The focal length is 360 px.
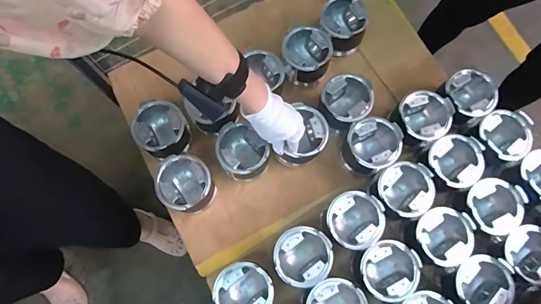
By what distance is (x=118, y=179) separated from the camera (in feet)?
4.473

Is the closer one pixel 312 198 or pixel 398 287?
pixel 398 287

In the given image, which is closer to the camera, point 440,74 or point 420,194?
point 420,194

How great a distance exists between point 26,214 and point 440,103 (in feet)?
2.492

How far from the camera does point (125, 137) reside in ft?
4.639

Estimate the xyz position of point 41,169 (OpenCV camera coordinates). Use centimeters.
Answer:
(-40.1, 3.0, 63.9)

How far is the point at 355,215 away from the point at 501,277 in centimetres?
26.8

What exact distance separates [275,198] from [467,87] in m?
0.450

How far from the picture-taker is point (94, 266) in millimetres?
1211

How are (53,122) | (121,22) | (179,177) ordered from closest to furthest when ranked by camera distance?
(121,22) < (179,177) < (53,122)

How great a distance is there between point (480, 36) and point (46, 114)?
1.706 metres

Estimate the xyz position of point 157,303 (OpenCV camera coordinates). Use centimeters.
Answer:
(-37.2, 49.6, 119.6)

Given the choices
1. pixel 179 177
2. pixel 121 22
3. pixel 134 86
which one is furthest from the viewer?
pixel 134 86

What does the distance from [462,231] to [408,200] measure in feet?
0.346

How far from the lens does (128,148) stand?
1.408 m

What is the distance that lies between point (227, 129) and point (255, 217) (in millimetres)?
193

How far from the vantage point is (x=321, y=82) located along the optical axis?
80.1 cm

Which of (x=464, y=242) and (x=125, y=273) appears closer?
(x=464, y=242)

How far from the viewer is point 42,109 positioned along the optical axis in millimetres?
1347

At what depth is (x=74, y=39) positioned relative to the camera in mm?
316

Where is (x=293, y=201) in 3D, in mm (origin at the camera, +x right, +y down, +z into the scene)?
(47, 100, 738)

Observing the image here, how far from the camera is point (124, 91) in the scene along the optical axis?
2.654 feet

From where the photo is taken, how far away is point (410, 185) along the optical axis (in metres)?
0.690
